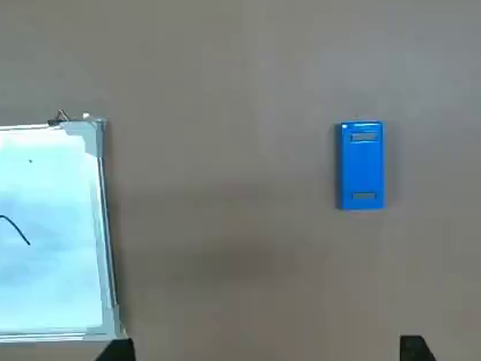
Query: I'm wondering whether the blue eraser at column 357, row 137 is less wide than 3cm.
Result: No
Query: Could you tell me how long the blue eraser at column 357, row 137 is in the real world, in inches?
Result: About 4.2in
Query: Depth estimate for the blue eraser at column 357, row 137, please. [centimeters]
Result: About 54.6cm
